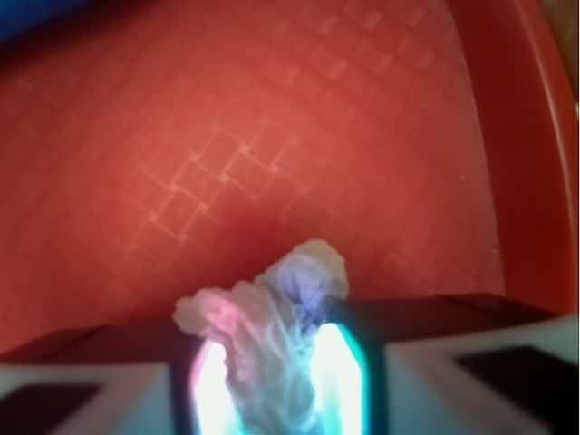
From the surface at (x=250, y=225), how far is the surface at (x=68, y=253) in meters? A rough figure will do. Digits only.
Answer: 0.05
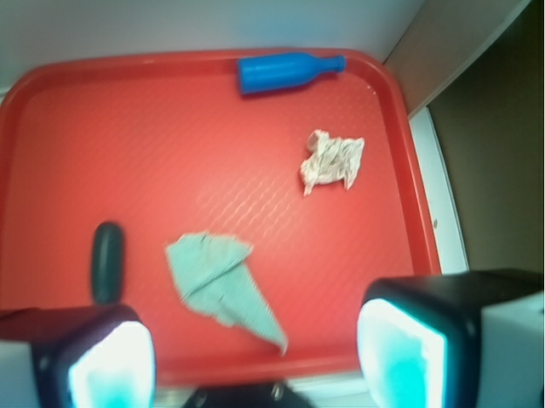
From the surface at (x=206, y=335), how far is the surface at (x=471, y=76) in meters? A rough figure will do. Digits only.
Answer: 0.33
